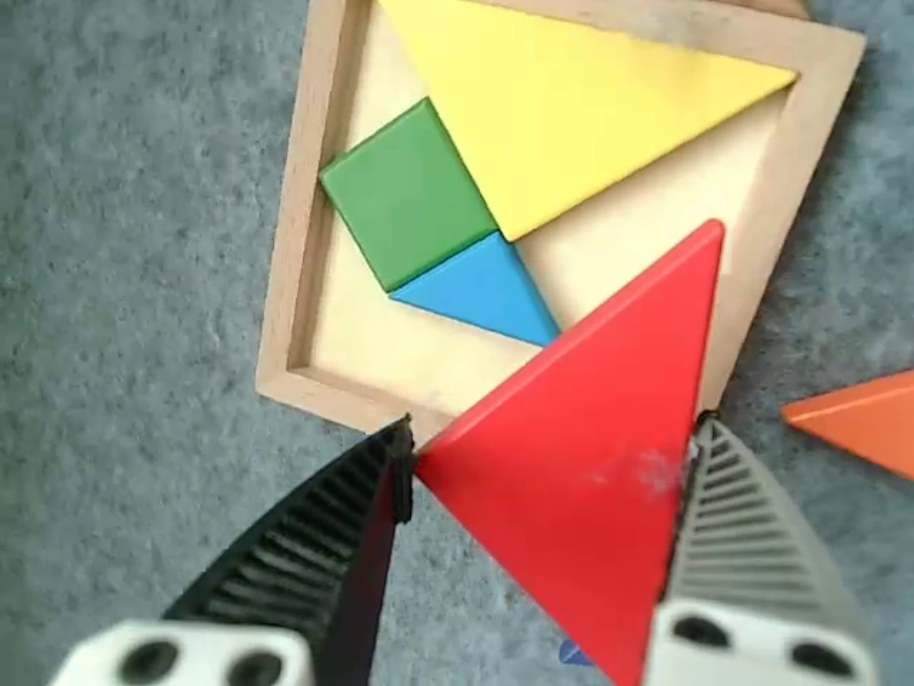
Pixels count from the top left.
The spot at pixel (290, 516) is 0.087 meters above the table.
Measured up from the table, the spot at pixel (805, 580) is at 0.084 meters.
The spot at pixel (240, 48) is 0.000 meters above the table.
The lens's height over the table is 0.163 meters.
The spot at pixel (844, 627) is 0.091 meters above the table.
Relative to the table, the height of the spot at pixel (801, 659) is 0.097 meters.
